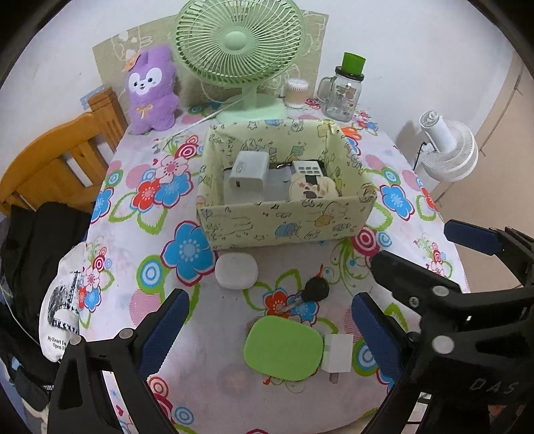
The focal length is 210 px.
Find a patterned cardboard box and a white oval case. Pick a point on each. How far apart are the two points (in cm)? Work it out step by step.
Patterned cardboard box: pixel (287, 227), depth: about 22.9 cm
White oval case: pixel (236, 270), depth: about 24.4 cm
Offset across the image: about 8.0 cm
Depth offset = 24.4 - 22.9 = 1.5 cm
Total distance = sqrt(offset across the image^2 + depth offset^2) = sqrt(8.0^2 + 1.5^2) = 8.1 cm
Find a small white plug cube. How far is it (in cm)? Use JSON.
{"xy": [337, 353], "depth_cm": 18.5}
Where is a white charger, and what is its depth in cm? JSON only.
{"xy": [249, 170], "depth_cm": 25.3}
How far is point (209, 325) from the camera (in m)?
0.225
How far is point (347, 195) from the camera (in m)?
0.262
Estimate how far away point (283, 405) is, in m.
0.181
